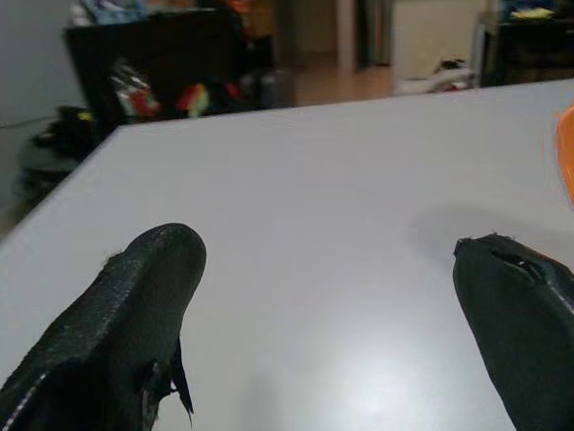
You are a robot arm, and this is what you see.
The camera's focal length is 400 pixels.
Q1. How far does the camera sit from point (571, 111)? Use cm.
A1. Roughly 20.6 centimeters.

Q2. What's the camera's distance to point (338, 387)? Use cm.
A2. I'd estimate 25.1 centimeters.

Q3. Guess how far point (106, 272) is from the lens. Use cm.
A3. It's about 7.5 centimeters away.

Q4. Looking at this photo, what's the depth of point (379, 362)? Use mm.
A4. 264 millimeters, roughly.

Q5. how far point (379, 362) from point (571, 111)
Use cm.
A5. Roughly 18.5 centimeters.

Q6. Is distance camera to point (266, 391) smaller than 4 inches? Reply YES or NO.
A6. NO

